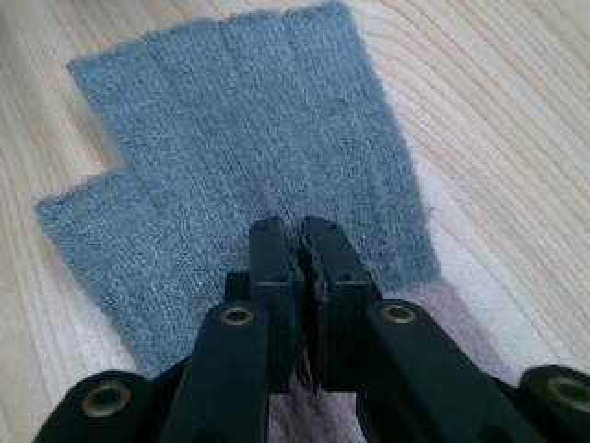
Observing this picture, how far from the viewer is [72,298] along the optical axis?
10.8cm

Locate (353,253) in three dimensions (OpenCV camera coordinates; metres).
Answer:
(0.011, 0.006, 0.082)

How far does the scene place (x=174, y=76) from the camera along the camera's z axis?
0.110 m

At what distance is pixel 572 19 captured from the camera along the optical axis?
160 mm

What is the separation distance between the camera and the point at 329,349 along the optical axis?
7.3 cm

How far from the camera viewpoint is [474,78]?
0.481 feet

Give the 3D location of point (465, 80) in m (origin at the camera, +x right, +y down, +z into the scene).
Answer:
(0.059, -0.049, 0.146)

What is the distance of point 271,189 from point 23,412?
0.087 m

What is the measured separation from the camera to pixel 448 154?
136mm

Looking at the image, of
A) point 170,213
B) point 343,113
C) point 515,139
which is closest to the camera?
point 170,213

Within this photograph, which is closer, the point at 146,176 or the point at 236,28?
the point at 146,176

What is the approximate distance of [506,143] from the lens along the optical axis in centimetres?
14.0

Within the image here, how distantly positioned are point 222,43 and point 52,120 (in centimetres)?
6.1

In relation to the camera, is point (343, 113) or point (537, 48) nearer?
point (343, 113)

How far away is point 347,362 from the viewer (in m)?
0.074

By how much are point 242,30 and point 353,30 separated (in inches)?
1.50

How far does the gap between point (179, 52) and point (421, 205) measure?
0.288 feet

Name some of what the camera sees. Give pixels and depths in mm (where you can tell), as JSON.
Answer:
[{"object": "grey fingerless glove", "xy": [255, 139], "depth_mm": 103}, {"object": "pinkish cuff", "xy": [447, 318]}]
